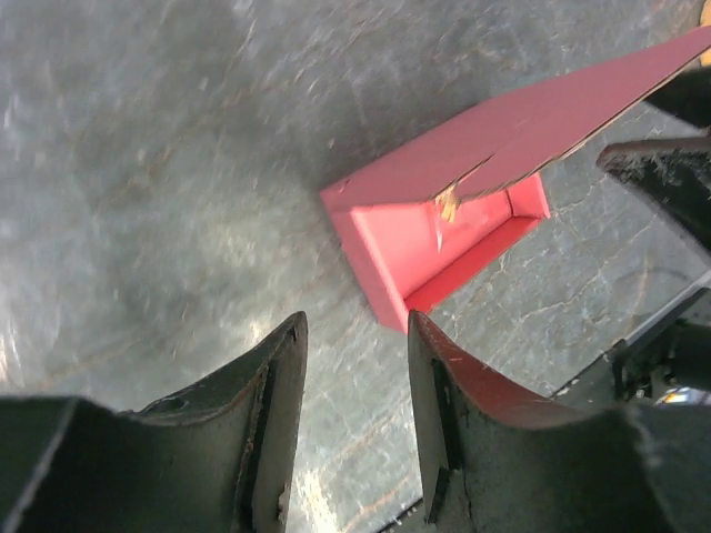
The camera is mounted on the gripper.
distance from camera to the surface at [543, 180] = 12.1 inches
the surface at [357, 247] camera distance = 8.3 inches
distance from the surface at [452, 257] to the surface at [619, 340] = 9.0 inches
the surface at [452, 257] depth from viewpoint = 10.3 inches
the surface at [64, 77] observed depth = 6.0 inches
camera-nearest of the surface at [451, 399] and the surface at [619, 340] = the surface at [451, 399]
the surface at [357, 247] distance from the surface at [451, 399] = 5.3 inches
